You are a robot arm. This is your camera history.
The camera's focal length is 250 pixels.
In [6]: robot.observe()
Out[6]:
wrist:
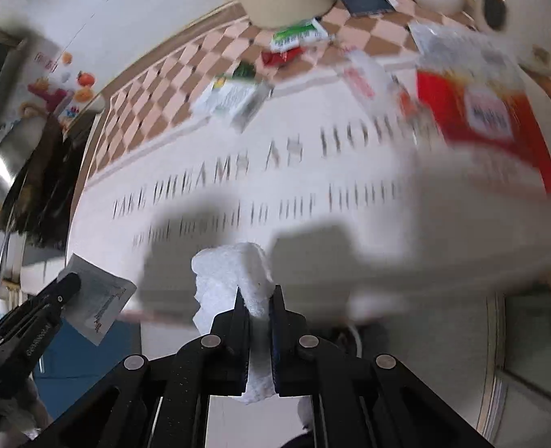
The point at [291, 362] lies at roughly 6.8 centimetres from the camera.
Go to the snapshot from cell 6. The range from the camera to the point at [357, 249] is 17.3 centimetres.
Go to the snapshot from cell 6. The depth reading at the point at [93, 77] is 44.6 centimetres.
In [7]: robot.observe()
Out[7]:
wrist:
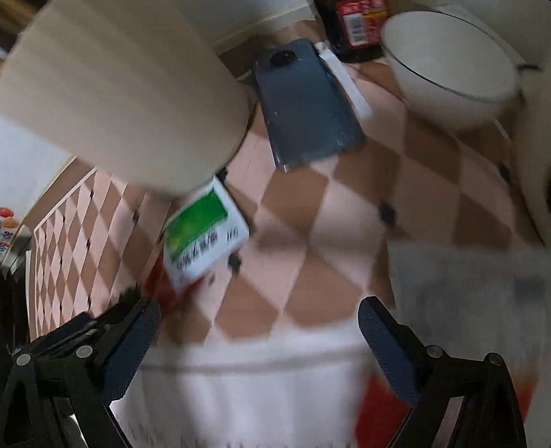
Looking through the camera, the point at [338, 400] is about 13.2 centimetres away.
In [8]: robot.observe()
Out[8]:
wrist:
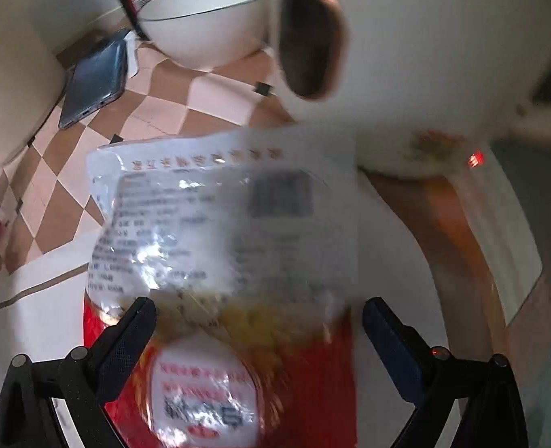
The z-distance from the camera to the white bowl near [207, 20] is 11.7 centimetres.
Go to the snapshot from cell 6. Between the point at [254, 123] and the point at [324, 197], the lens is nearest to the point at [324, 197].
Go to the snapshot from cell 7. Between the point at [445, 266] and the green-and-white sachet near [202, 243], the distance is 18.2 centimetres.
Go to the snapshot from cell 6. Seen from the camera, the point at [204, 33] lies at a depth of 37.1 centimetres.
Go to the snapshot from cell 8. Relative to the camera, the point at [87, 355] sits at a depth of 5.8 centimetres.
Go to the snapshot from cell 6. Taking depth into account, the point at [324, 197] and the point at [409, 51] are 19.9 centimetres apart.
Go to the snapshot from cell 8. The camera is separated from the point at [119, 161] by 12.6 centimetres.
